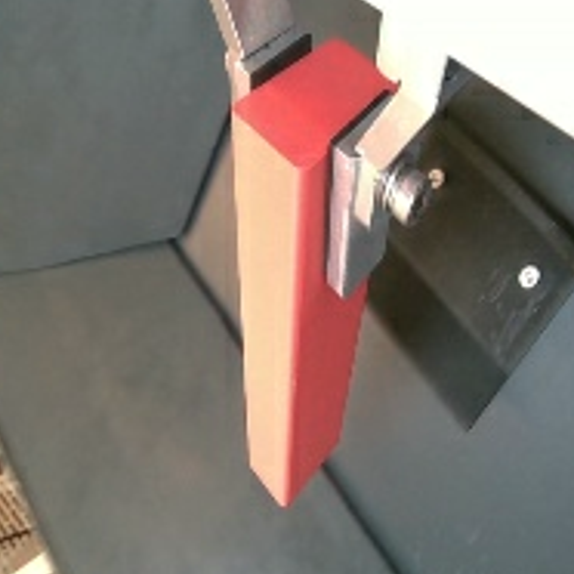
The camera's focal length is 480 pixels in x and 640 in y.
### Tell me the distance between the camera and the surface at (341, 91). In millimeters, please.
About 121 mm

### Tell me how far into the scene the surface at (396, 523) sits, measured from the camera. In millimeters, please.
About 370 mm

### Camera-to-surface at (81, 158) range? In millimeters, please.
About 439 mm

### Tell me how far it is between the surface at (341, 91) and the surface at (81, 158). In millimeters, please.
About 378 mm

